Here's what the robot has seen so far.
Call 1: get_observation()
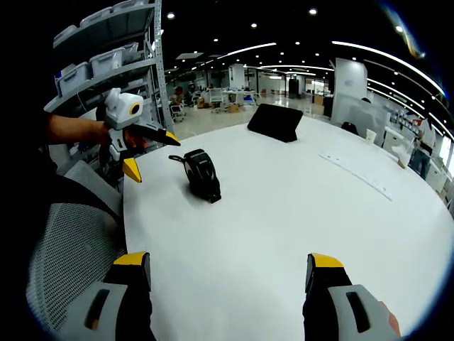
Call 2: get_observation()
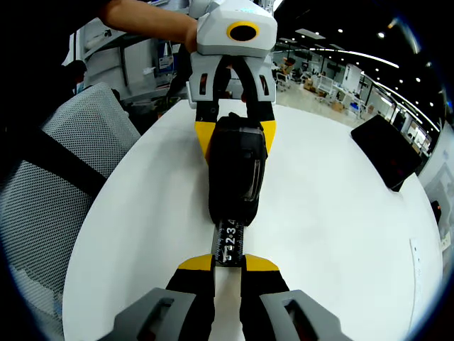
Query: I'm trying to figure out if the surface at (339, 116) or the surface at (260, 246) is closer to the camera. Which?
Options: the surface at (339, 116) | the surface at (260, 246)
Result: the surface at (260, 246)
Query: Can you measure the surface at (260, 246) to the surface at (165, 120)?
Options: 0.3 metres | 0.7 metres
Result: 0.3 metres
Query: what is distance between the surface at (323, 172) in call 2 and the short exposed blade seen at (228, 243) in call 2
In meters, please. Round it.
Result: 0.2 metres
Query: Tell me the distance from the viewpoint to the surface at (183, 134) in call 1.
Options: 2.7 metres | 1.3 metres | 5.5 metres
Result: 2.7 metres
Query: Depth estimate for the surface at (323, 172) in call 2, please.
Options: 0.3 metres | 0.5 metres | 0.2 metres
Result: 0.2 metres
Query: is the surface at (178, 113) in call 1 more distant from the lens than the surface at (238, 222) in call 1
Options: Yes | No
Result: Yes
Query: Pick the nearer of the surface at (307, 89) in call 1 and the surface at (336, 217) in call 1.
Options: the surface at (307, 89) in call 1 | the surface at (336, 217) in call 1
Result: the surface at (336, 217) in call 1
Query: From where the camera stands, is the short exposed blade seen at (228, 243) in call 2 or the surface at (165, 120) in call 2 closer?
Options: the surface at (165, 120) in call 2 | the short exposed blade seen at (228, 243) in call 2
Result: the short exposed blade seen at (228, 243) in call 2
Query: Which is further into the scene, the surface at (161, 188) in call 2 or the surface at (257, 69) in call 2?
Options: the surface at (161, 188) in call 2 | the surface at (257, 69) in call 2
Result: the surface at (161, 188) in call 2
